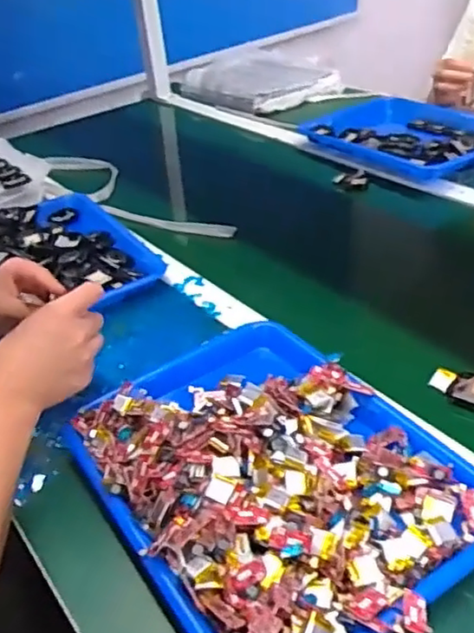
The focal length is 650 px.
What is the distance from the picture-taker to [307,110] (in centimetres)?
133.4

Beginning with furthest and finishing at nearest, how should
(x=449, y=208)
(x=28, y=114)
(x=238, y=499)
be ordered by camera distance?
(x=28, y=114) → (x=449, y=208) → (x=238, y=499)

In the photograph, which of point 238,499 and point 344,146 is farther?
point 344,146

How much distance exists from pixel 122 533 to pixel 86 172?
0.759m

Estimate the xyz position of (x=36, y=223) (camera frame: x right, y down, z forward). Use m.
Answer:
(-0.292, -0.136, 0.946)

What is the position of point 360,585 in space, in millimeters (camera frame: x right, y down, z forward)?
(81, 178, 436)

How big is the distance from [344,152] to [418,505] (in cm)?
70.2

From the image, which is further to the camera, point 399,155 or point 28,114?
point 28,114

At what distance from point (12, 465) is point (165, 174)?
116.7 centimetres

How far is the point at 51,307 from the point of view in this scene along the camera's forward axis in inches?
22.24

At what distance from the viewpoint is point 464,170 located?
965mm

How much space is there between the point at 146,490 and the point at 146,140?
3.925ft

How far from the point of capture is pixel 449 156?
3.222ft

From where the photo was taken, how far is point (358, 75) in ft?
6.845

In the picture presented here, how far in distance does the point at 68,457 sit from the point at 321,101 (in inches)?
40.06

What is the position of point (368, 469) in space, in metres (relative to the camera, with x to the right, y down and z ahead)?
(0.107, 0.124, 0.534)

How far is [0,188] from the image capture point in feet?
3.330

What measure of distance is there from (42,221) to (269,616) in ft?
2.273

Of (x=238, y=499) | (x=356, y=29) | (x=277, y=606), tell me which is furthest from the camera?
(x=356, y=29)

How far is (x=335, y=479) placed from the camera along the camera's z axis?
514 millimetres

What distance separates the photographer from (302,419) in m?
0.539

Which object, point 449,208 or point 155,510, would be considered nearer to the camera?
point 155,510

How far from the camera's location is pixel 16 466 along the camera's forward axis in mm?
535
